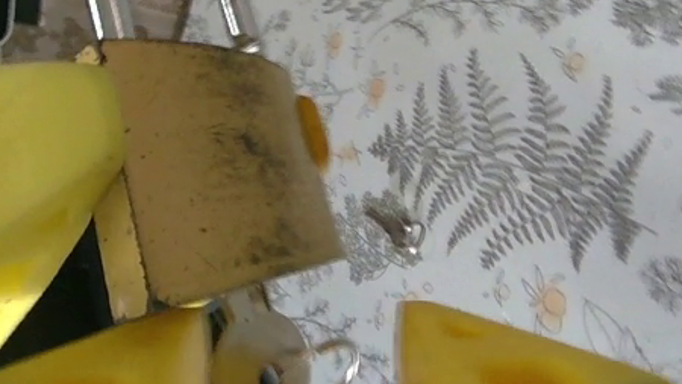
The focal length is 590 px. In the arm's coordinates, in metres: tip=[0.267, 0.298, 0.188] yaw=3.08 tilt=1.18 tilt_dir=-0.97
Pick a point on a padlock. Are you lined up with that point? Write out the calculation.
Padlock: at (222, 211)
Spot straight below the gripper: (302, 331)
Error right in the picture ~ 0.005 m, after correcting for the viewing angle (in raw pixels, the point is left of the landing spot)
Error up in the picture ~ 0.016 m
Picture right, in the arm's axes = (cos(yaw), sin(yaw)) = (cos(3.08), sin(3.08)) = (-0.998, 0.062)
Picture up, in the arm's axes = (-sin(yaw), cos(yaw)) = (-0.062, -0.998)
Move = error right * picture right + error up * picture up = 0.005 * (-0.998, 0.062) + 0.016 * (-0.062, -0.998) = (-0.006, -0.016) m
Target = tip + move = (0.267, 0.298) + (-0.006, -0.016) = (0.261, 0.282) m
Distance to move = sqrt((-0.006)**2 + (-0.016)**2) = 0.017 m
Lined up (within 0.02 m)? 0.017 < 0.02, so yes
